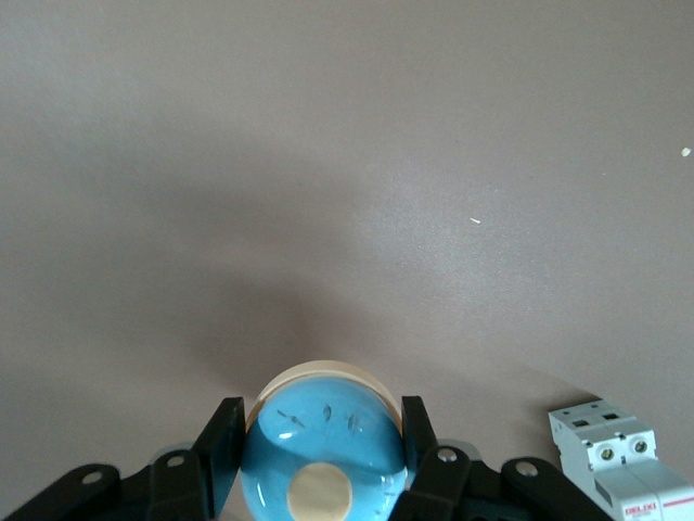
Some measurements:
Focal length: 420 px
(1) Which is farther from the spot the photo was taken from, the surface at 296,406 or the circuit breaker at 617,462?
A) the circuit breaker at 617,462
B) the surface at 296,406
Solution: A
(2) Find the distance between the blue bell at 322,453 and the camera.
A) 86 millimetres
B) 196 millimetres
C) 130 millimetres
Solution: C
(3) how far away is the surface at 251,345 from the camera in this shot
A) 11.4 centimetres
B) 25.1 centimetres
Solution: B
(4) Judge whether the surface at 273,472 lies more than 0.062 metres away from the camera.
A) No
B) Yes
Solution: B
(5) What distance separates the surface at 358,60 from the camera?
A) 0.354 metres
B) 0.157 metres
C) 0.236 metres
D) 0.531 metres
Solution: C
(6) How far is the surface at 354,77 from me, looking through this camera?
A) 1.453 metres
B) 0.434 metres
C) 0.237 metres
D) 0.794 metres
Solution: C
